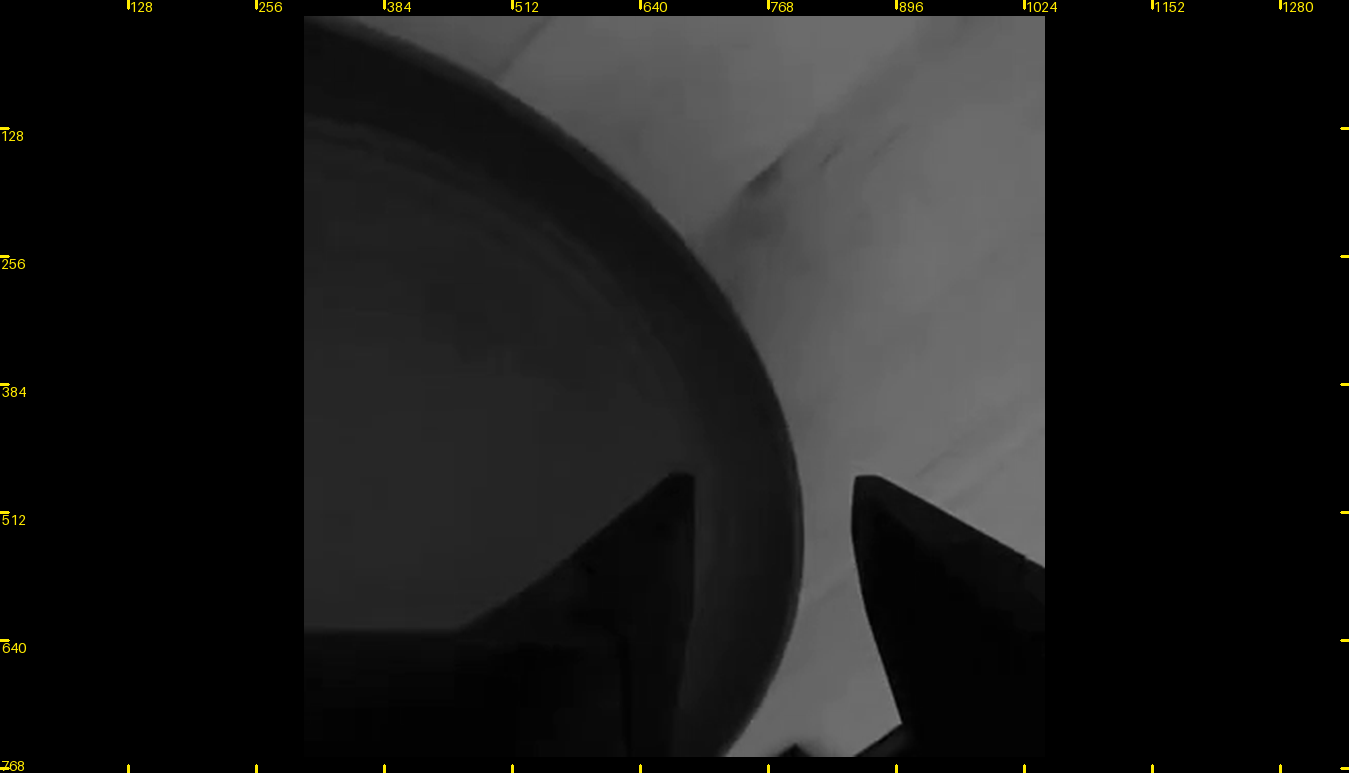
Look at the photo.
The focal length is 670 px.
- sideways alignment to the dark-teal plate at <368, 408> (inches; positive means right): -3.3
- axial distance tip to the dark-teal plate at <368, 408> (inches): 1.3
